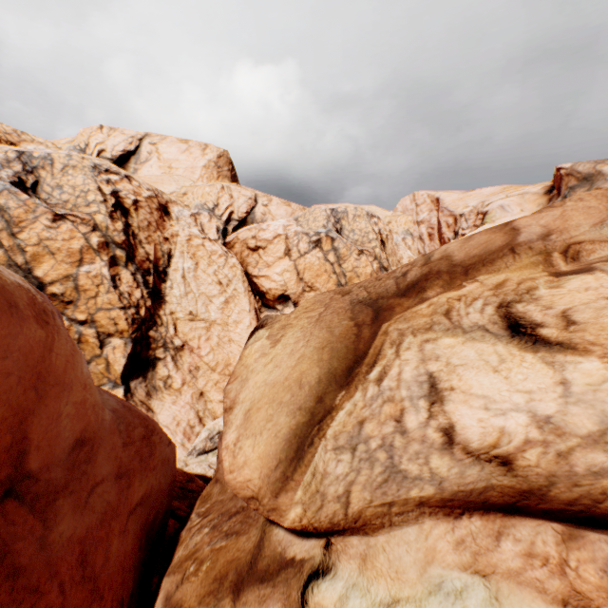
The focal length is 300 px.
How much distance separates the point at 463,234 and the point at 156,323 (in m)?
37.9

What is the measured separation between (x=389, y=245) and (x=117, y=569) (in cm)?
4109

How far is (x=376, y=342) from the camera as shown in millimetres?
5578

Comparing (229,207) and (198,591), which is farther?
(229,207)

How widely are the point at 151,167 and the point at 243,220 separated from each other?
35605mm

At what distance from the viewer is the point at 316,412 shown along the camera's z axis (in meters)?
4.48

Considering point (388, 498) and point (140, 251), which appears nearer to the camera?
point (388, 498)

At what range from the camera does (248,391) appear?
5285 millimetres

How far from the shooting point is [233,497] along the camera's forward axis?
22.6ft

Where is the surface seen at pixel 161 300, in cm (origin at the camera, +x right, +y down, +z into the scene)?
(-1231, -29, 2634)

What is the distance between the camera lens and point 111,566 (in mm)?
5000

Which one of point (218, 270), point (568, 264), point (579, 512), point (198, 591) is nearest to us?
point (579, 512)

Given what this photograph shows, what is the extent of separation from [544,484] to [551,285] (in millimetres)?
4027

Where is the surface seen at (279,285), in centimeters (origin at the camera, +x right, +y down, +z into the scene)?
(-265, -203, 3331)

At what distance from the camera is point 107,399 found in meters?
7.33

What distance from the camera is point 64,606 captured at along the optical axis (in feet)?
12.5

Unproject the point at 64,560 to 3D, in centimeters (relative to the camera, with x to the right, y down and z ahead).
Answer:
(-319, 342, 404)

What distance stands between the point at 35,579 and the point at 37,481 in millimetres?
1112

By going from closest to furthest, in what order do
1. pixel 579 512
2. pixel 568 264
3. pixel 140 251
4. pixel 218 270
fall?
pixel 579 512
pixel 568 264
pixel 140 251
pixel 218 270

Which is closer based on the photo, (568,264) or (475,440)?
(475,440)

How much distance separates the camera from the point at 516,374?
3.52 m

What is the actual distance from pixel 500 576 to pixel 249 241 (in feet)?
110

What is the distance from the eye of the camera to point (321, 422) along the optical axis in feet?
14.2
